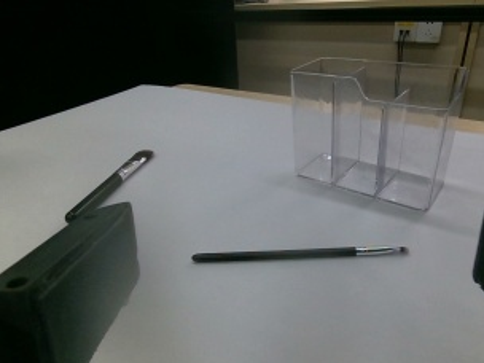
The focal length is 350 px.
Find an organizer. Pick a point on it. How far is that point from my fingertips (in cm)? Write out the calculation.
Where the fingertips would meet: at (300, 216), depth ≈ 11.2 cm
Organizer: at (376, 107), depth ≈ 25.4 cm
Forward = object depth − fingertip depth = 25.4 − 11.2 = 14.2 cm
Right of the fingertips ≈ 6.8 cm
Down from the fingertips ≈ -7.0 cm
Total distance = √(forward² + right² + down²) = √(14.2² + 6.8² + (-7.0)²) = 17.2 cm
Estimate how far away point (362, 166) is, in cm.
28.6
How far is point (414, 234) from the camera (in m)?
0.252
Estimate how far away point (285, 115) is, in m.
0.484
